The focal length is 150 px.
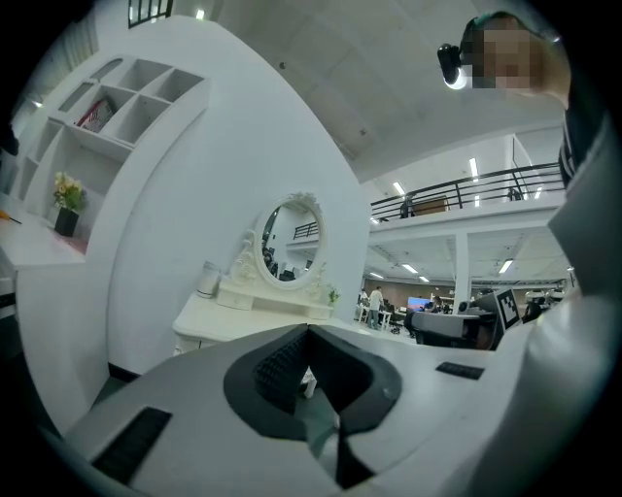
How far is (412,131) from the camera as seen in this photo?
3.19 metres

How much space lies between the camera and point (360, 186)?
1.61m

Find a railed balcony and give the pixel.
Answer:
(466, 190)

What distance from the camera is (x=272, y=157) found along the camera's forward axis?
3.222 ft

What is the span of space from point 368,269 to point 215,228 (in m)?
7.13

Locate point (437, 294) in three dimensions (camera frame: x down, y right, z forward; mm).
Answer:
(2434, 6603, 6020)

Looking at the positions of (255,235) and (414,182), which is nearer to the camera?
(255,235)

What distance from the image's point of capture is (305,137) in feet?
3.85

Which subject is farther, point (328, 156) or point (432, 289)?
point (432, 289)

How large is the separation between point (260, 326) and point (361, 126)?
17.873ft

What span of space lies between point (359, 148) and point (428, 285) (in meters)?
7.39

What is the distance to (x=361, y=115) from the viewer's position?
3.41 metres

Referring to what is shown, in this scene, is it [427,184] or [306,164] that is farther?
[427,184]

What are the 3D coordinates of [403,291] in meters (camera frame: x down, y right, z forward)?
(2.366, 5.014, 6.950)

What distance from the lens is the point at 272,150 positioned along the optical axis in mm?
983

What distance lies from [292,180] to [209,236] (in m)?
0.71

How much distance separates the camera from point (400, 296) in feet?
22.77

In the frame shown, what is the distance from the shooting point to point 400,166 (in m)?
3.83
